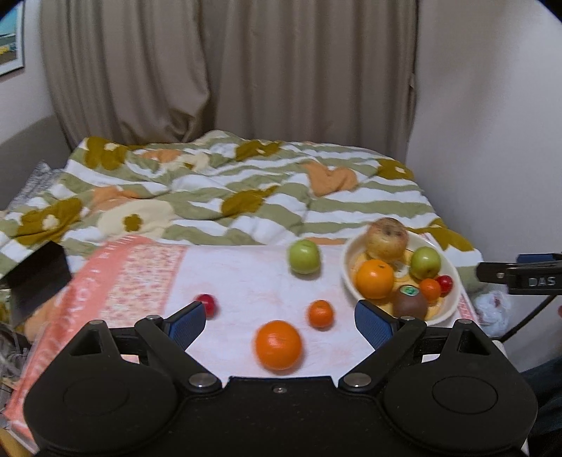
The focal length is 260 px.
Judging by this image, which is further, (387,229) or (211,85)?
(211,85)

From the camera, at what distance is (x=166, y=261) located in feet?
1.356

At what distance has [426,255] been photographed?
0.362 metres

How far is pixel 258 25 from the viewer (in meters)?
0.974

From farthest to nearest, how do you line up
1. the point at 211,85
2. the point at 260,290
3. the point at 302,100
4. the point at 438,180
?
the point at 302,100, the point at 211,85, the point at 438,180, the point at 260,290

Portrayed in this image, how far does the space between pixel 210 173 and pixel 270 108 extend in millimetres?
570

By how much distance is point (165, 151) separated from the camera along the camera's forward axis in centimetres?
106.9

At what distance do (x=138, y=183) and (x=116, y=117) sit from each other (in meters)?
0.682

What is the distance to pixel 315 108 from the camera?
4.224ft

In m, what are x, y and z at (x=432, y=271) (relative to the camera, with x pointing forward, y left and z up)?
(0.356, -0.233, -0.040)

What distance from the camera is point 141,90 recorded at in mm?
1063

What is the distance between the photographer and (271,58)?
110.5 centimetres

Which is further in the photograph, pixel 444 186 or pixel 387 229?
pixel 444 186

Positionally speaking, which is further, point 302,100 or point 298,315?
point 302,100

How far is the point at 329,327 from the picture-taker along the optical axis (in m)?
0.332

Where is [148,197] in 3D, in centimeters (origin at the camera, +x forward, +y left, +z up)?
(90.3, 50.9, 18.5)

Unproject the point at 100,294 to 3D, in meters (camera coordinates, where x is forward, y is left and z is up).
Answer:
(0.351, 0.296, -0.080)

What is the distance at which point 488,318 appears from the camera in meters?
0.613

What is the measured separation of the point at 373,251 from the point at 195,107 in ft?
3.875

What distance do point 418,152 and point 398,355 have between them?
1.391 m

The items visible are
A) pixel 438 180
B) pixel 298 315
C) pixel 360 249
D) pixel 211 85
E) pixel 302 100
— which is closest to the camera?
pixel 298 315

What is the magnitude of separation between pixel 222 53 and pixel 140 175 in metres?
0.757

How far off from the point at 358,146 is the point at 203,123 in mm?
912
